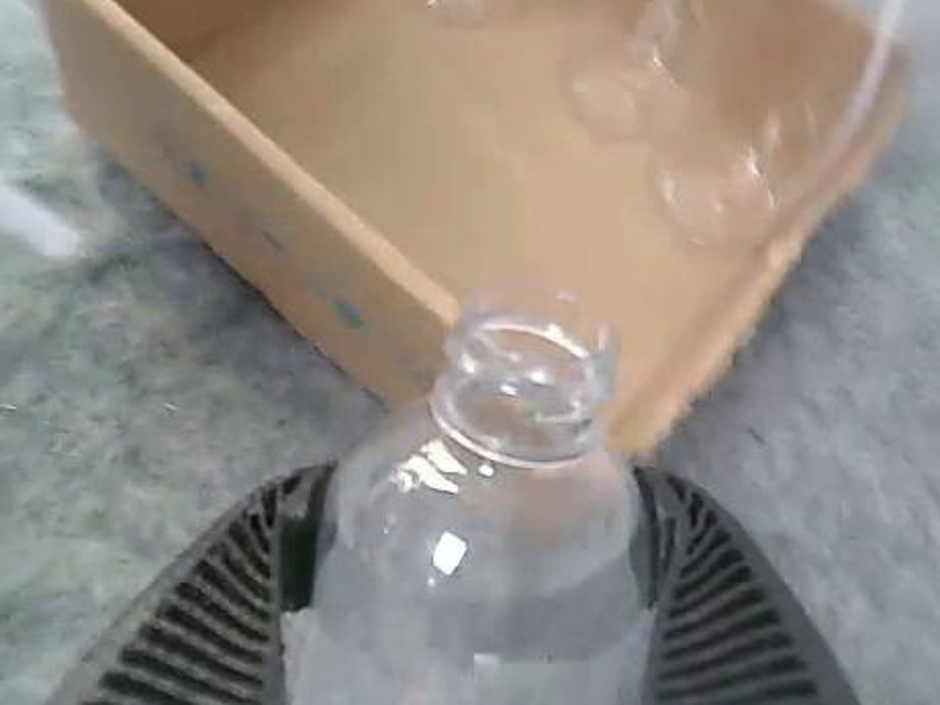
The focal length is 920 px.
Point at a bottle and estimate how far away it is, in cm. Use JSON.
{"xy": [475, 642], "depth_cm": 10.6}
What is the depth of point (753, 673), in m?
0.088
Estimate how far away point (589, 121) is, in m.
0.284
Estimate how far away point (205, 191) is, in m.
0.206
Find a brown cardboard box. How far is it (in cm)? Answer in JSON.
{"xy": [383, 162], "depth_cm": 25.8}
